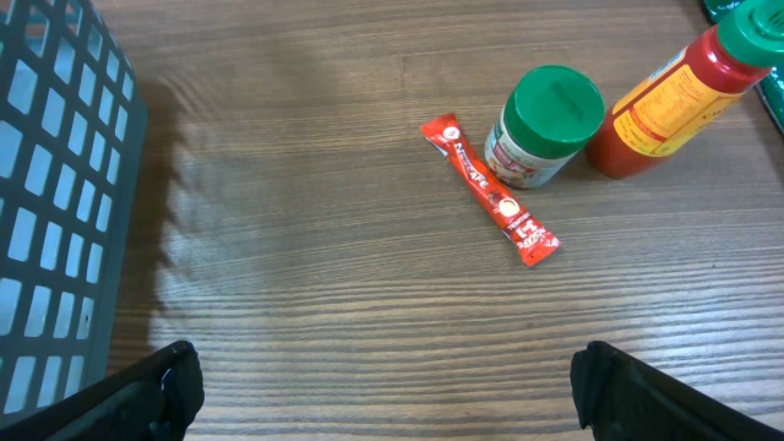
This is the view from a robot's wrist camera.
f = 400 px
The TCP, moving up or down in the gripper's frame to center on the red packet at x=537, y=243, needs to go 3.4 inches down.
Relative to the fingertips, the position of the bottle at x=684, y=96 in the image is higher.
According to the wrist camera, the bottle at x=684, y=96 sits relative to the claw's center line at 1.3 inches up.
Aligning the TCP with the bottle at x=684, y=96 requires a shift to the right.
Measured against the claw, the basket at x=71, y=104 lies left.
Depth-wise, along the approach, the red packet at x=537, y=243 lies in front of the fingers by 8.4 inches.
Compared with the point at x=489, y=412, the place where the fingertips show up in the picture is higher.
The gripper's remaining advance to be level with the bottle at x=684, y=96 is 7.9 inches.
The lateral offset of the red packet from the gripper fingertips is 4.6 inches right.
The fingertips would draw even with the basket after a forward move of 7.0 inches.
